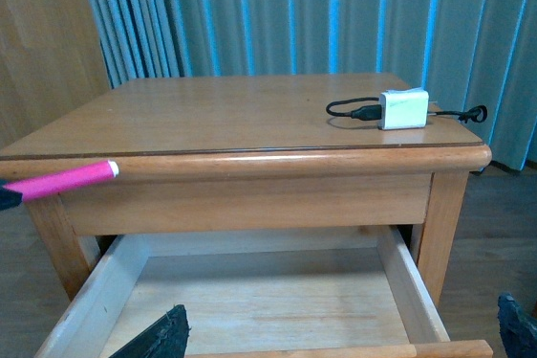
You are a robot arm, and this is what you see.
(1) Give a pixel on the drawer, and its distance along the optical axis in millimeters.
Solution: column 259, row 311, 457 mm
(2) Check whether the camera can see a white charger block. Answer yes or no.
Solution: Yes.
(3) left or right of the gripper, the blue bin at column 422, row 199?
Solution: I can't see the blue bin here.
